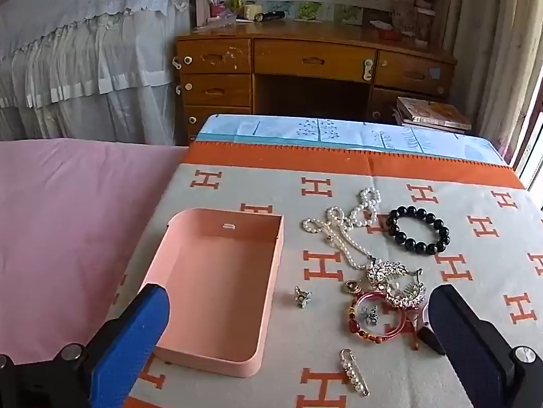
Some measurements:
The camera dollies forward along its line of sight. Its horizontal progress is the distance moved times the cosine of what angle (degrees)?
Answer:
42 degrees
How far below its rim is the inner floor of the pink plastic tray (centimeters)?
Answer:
4.2 cm
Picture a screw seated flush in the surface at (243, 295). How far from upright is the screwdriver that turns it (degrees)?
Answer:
1 degree
